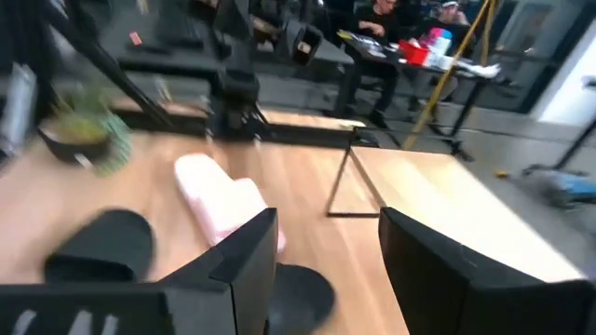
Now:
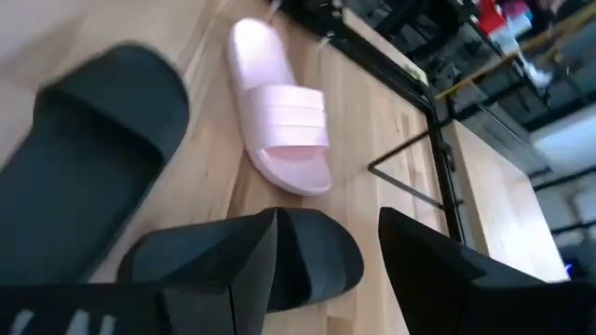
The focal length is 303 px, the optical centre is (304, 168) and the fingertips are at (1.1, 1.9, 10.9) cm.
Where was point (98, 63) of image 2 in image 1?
[83, 231]
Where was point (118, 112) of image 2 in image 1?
[97, 253]
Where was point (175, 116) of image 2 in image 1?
[141, 243]
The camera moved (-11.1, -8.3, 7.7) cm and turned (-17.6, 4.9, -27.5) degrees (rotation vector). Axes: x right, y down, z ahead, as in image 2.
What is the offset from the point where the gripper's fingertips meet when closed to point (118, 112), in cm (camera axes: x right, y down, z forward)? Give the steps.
In image 1: (97, 253)
Lens distortion: small
Corrected for the turn = (97, 253) rotated by (17.6, -4.9, 27.5) degrees = (59, 45)
Disparity in y = 45 - 112 = -67 px
Pixels from centre = 45 - 168 = -123 px
Depth = (focal length · move down - pixels from centre · move ahead) / disparity = (303 · (-8.3) - (-123) · 7.7) / (-67) = (-2514.9 - (-947.1)) / (-67) = -1567.8 / (-67) = 23.4 cm
Right of the camera = (x - centre x) · depth / focal length = (118 - 304) · 23.4 / 303 = -14.4 cm
Down from the camera = (y - centre y) · depth / focal length = (112 - 168) · 23.4 / 303 = -4.3 cm
Offset = (right, down, depth) - fingertips = (-14.4, -4.3, 23.4) - (1.1, 1.9, 10.9) = (-15.5, -6.2, 12.5) cm
Between the fingers? no
